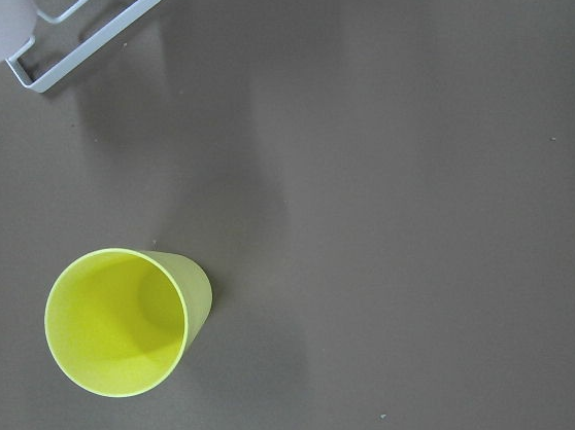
> For this image, is pixel column 2, row 396 less than 50 centimetres away from the camera?
yes
> How far is pixel column 338, row 39 from me, looking through this camera? No need to be exact. Tell me briefly.
Roughly 31 centimetres from the viewpoint.
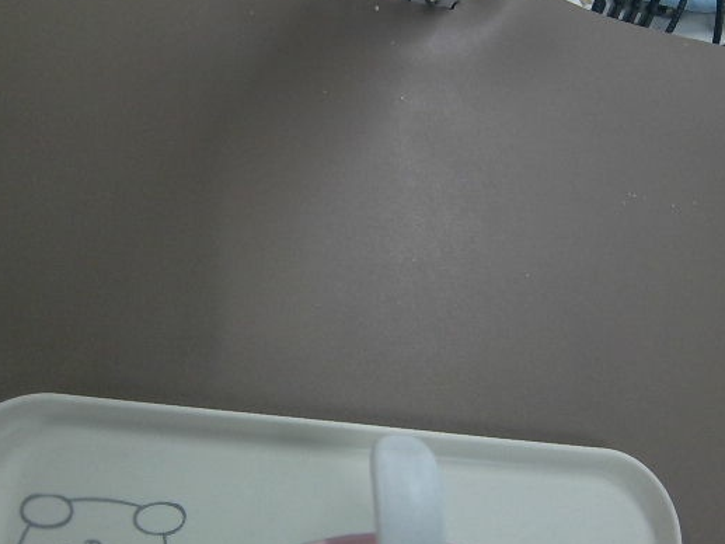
> For this image, is pixel column 188, row 170 less than 70 centimetres away from the camera?
yes
> How far is pixel column 570, row 429 from me, looking through this camera? No need to be exact. Tell me briefly.
Roughly 31 centimetres from the viewpoint.
